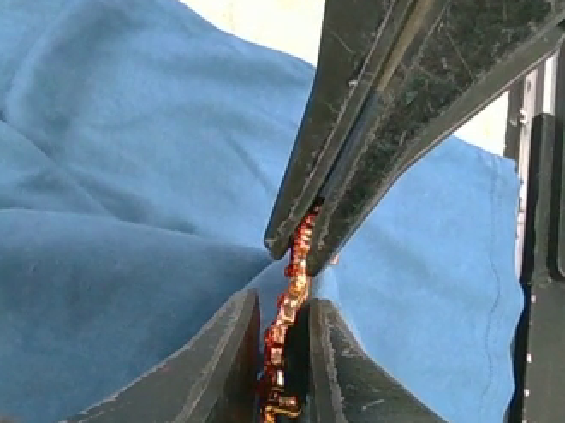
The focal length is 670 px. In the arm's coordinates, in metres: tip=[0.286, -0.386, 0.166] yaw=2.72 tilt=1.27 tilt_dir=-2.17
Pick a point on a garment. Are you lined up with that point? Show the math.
Garment: pixel (93, 141)
Going straight down, the gripper lands at: (118, 378)
Offset right in the image ≈ -0.022 m
Offset up in the image ≈ 0.099 m
Image right, in the arm's axes = (cos(yaw), sin(yaw)) = (cos(2.72), sin(2.72)) = (-0.912, 0.409)
Image up, in the arm's axes = (-sin(yaw), cos(yaw)) = (-0.409, -0.912)
Move = offset right × image right + offset up × image up = -0.022 × (-0.912, 0.409) + 0.099 × (-0.409, -0.912) = (-0.020, -0.099) m
Goal = tip + move = (0.286, -0.386) + (-0.020, -0.099) = (0.266, -0.485) m
Length of the move = √((-0.020)² + (-0.099)²) = 0.101 m
Lined up (within 0.02 m)? 0.101 ≥ 0.02, so no
